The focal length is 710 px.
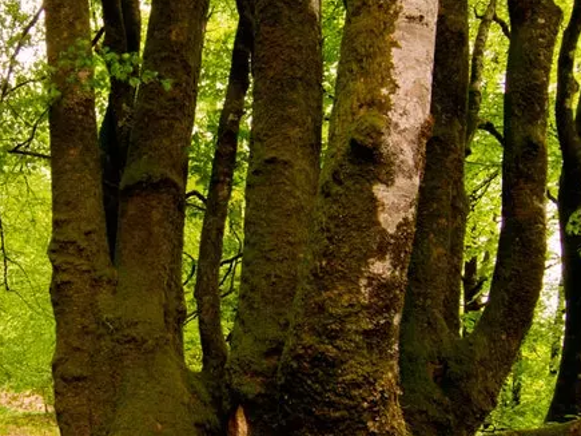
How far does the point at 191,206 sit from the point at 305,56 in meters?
4.76

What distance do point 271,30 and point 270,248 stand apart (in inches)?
43.6

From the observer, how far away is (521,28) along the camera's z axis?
14.4 ft

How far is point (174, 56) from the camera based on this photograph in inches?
197

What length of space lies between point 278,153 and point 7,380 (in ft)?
37.4

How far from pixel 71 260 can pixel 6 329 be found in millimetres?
8926

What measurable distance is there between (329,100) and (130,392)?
17.3 feet

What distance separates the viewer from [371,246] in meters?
2.77

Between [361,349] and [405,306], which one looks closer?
[361,349]

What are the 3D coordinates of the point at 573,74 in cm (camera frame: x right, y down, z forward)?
(192, -102, 514)

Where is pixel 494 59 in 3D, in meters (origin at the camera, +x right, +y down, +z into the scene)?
(3.01, -2.44, 11.00)

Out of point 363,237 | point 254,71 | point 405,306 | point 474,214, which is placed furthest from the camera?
point 474,214

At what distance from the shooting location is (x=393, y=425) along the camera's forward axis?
3.00 meters

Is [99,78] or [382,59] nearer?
[382,59]

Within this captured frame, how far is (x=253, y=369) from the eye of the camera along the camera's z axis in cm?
334

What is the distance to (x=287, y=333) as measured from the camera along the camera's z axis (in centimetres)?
318

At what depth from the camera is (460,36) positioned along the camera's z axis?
4.29 meters

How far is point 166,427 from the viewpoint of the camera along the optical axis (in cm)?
453

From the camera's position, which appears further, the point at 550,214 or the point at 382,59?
the point at 550,214

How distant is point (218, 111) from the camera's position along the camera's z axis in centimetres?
897

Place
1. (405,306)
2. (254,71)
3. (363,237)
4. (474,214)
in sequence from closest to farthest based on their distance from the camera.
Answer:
(363,237) → (254,71) → (405,306) → (474,214)

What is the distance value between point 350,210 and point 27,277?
5530 millimetres

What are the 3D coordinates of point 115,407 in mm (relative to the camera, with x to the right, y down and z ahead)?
(-1146, 1193, 4612)
